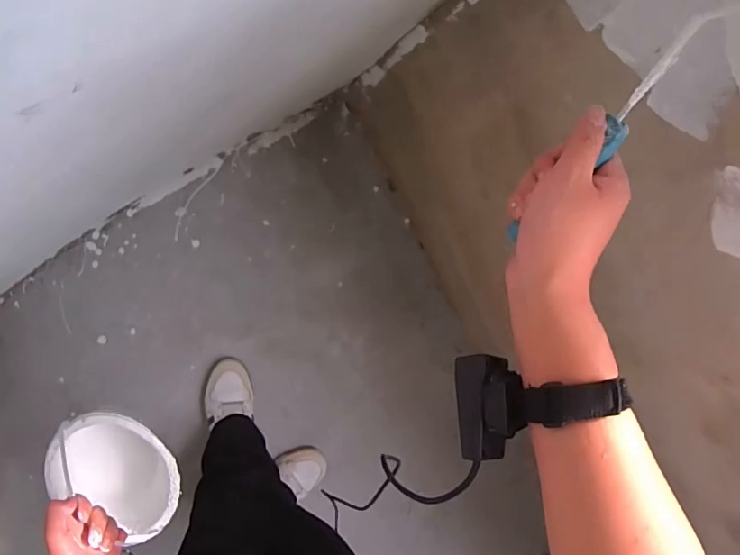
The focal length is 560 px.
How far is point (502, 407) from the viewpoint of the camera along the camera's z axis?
32.9 cm

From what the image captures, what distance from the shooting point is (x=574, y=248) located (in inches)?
12.55

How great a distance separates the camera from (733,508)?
60.9 cm

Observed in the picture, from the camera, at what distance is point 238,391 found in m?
1.060

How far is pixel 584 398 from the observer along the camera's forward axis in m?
0.300

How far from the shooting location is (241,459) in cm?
100.8

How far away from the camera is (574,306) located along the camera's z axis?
0.313 metres

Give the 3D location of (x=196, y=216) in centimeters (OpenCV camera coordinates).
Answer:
(-34.7, -11.9, 106.1)

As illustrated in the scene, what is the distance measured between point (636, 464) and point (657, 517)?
0.036m

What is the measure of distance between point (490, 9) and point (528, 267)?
1.334 ft

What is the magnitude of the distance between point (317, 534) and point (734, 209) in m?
0.737

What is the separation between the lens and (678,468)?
68.9cm

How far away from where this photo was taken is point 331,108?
3.592 ft

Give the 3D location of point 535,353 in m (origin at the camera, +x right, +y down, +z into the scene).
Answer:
(0.100, 0.047, 0.327)

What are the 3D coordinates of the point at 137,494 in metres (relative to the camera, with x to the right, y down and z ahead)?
(-0.330, 0.291, 0.674)
